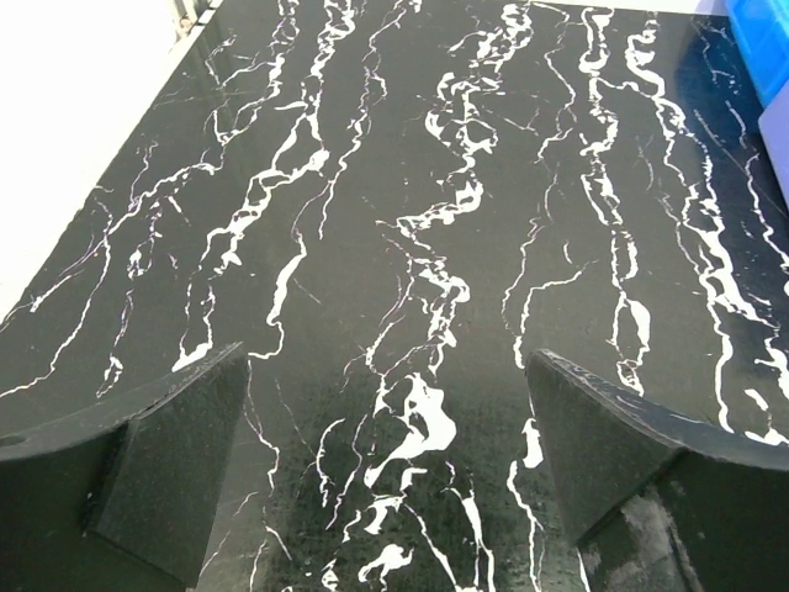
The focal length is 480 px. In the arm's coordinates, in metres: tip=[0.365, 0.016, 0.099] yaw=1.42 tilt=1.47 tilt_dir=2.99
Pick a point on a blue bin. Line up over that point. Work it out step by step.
Blue bin: pixel (760, 21)
Where the gripper would land: (393, 451)
Gap right in the image: about 0.267 m
Gap up in the image: about 0.302 m
Image right, in the arm's axes = (cos(yaw), sin(yaw)) = (cos(1.42), sin(1.42)) = (0.150, 0.989)
Image up, in the arm's axes = (-sin(yaw), cos(yaw)) = (-0.989, 0.150)
Move = gap right * image right + gap up * image up = 0.267 * (0.150, 0.989) + 0.302 * (-0.989, 0.150) = (-0.259, 0.309) m
Target = tip + move = (0.365, 0.016) + (-0.259, 0.309) = (0.106, 0.325) m
Length of the move = sqrt((-0.259)^2 + 0.309^2) = 0.403 m
Lined up to begin with (within 0.02 m)? 0.403 >= 0.02, so no
